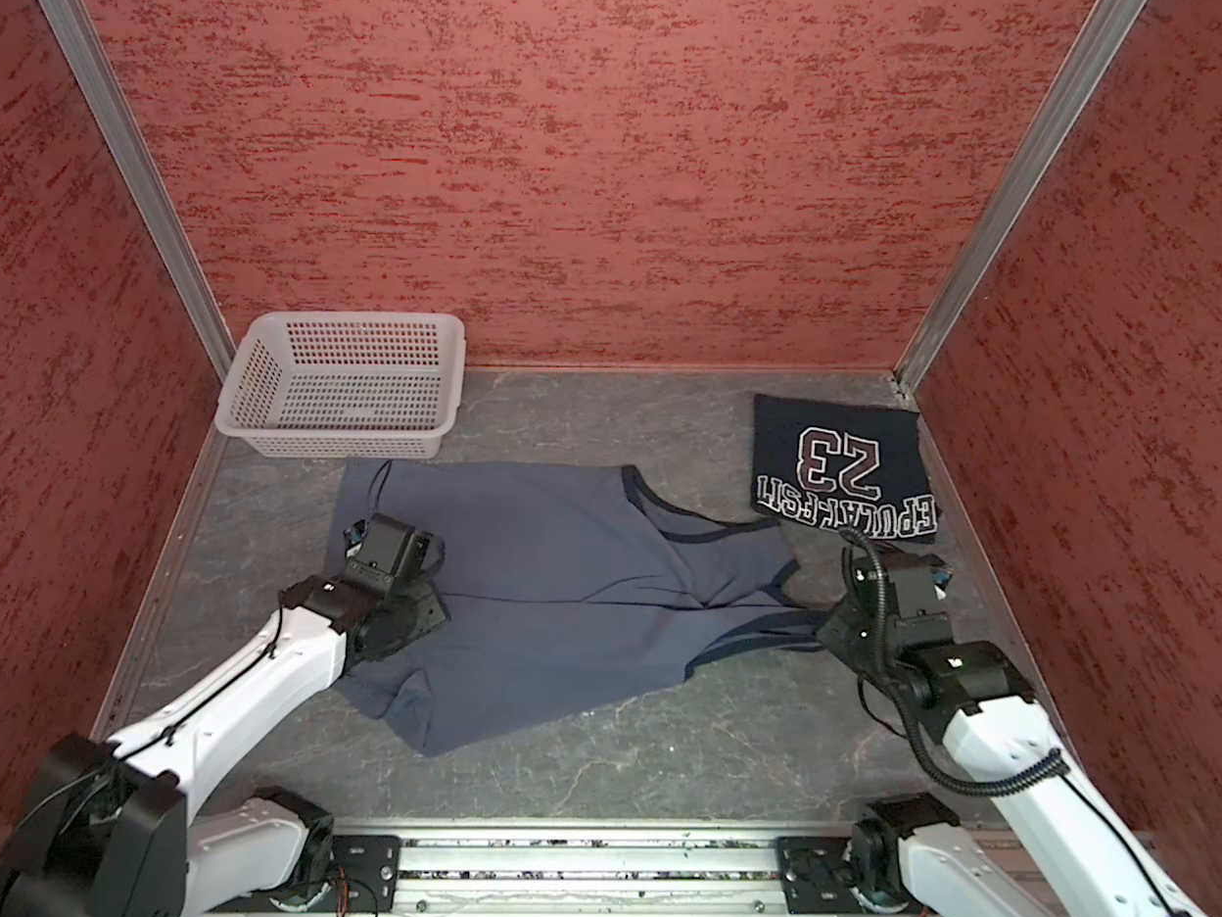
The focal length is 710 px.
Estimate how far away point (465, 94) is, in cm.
89.7
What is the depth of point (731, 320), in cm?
118.8
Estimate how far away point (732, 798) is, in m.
0.808
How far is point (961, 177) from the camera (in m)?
0.998
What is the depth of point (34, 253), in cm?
78.8
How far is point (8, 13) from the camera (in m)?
0.755
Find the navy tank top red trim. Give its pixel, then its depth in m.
(862, 470), 1.083 m
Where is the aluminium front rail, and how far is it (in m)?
(448, 874), 0.765 m
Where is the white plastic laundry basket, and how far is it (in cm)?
(364, 387), 120.5 cm
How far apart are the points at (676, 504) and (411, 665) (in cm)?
44.6
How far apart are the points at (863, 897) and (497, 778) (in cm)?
40.0
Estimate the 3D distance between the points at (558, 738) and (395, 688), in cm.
20.6
